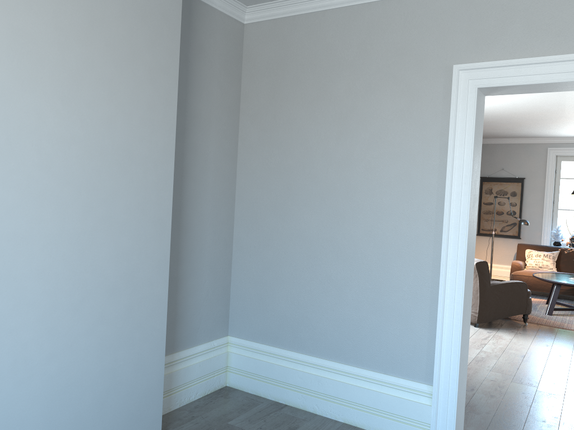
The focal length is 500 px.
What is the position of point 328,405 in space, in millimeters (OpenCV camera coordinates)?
(269, 1250, 3201)

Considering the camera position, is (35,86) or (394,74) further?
(394,74)

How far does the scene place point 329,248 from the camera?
325 centimetres

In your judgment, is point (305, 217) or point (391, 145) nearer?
point (391, 145)

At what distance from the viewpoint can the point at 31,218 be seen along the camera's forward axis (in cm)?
207

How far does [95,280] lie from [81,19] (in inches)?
46.8

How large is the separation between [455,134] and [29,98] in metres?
2.14

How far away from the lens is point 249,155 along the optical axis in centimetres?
360

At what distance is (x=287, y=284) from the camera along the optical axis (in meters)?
3.42

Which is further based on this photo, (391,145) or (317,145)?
(317,145)

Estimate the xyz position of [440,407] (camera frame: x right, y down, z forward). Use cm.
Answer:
(88, 112, 285)

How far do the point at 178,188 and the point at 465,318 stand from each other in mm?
1903

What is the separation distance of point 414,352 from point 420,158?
45.4 inches

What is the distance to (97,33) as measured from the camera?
7.48ft

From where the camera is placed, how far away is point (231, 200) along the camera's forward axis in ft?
11.9

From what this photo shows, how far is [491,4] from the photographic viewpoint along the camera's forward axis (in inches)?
108

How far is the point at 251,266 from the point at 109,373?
53.3 inches

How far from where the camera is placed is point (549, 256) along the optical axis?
326 inches

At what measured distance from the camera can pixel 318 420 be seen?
124 inches

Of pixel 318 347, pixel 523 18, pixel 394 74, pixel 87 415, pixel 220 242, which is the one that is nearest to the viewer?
pixel 87 415

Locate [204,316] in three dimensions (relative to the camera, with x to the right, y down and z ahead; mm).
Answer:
(-574, 729, 3451)

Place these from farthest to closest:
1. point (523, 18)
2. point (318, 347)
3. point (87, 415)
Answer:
1. point (318, 347)
2. point (523, 18)
3. point (87, 415)

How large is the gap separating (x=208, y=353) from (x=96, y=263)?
1.40m
